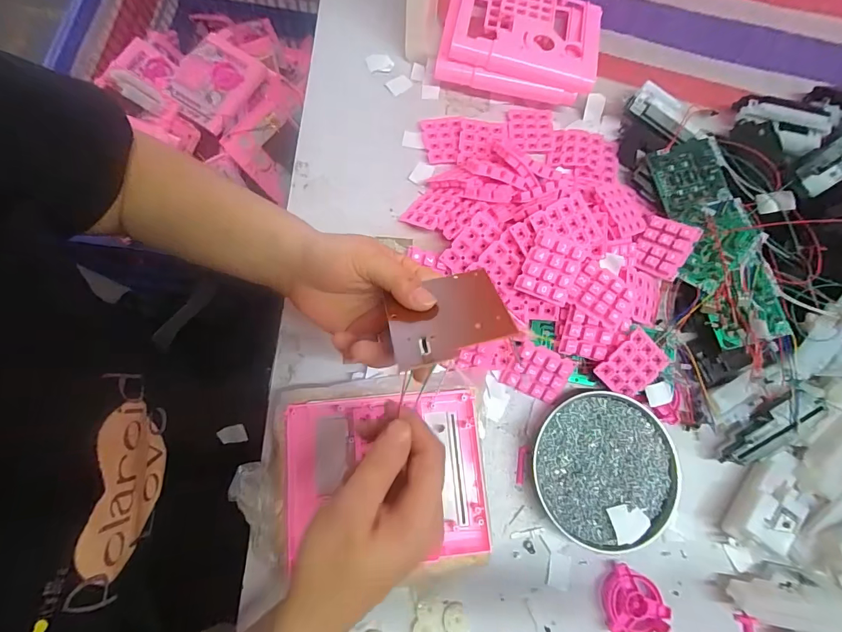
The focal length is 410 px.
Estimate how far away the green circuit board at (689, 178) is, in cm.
43.0
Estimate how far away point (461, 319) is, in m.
0.25
